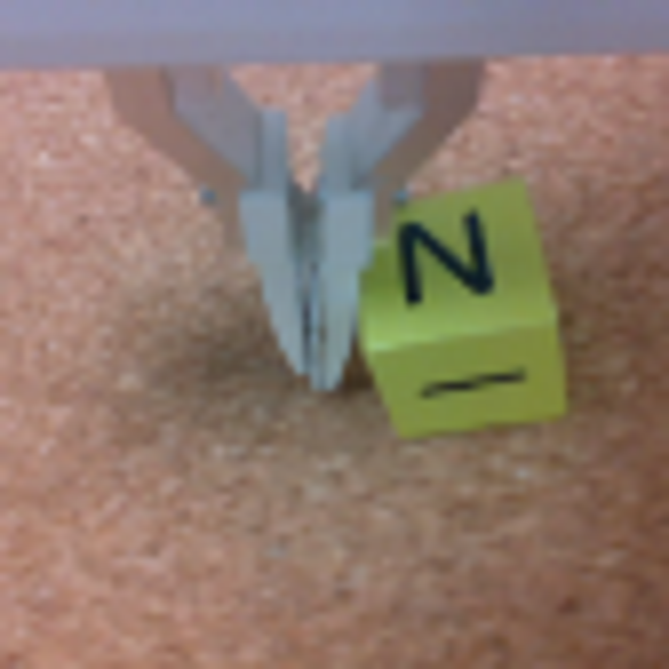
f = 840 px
Can you tell how far the spot at (x=346, y=434) is from the camera, in cm? Number only.

18.0

From this vantage point, how far off is the yellow block at pixel (x=457, y=322), in cm? Number only.

15.9

Is the gap between the camera and the spot at (x=410, y=489) smaller than 7 cm? Write 1 for yes and 0 for no.

0

What is the depth value of the spot at (x=426, y=505), in cm? Number only.

16.6

Give me the range from the camera to the spot at (x=378, y=609). Measure in cm. Number only.

15.7

I'm checking: the spot at (x=179, y=426) further than 10 cm from the camera? Write 1 for yes and 0 for no.

1

